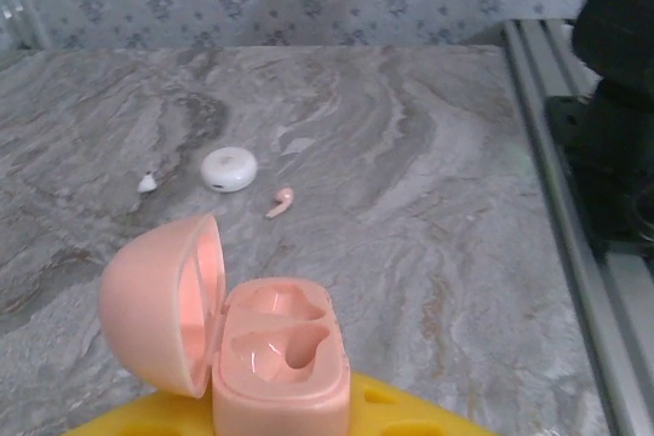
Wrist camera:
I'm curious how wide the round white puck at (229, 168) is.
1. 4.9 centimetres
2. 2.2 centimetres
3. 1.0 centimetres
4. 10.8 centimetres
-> 1
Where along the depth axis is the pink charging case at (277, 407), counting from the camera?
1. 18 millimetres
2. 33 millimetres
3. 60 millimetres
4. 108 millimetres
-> 3
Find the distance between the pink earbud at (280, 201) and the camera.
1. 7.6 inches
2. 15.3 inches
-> 2
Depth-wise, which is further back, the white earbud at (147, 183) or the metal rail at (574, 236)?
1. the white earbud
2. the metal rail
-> 1
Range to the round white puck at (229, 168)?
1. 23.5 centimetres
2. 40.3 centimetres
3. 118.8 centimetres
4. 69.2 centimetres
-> 2
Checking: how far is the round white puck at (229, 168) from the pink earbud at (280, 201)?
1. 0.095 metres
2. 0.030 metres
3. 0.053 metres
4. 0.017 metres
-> 3
